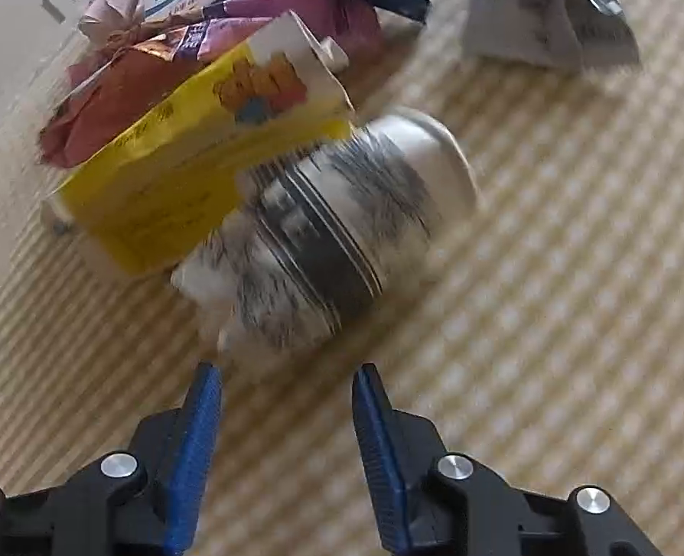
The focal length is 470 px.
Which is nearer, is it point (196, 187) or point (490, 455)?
point (490, 455)

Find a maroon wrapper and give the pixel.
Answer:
(131, 84)

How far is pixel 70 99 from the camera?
0.500 ft

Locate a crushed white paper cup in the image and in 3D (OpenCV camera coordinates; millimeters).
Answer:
[330,245], at (-3, -8, 116)

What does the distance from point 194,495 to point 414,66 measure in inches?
6.75

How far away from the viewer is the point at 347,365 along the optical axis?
0.149 m

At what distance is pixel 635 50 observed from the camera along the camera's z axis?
0.451 feet

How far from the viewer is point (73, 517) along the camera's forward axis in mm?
58

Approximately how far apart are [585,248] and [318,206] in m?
0.086

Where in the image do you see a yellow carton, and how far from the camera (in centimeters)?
(201, 152), 13.8 centimeters

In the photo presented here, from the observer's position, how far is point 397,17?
0.621ft

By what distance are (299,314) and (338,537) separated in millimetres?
72

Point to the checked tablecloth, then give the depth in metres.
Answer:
[628,283], 0.127 metres

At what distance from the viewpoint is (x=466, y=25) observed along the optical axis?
0.542 ft

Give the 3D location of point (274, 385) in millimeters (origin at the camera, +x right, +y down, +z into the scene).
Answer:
(-22, 36, 154)

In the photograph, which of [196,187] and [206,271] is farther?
[196,187]

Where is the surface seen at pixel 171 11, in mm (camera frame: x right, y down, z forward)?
(-79, -128, 189)

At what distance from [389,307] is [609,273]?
0.237 feet

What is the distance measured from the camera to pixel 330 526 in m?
0.133

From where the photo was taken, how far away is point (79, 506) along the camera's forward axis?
0.061 metres
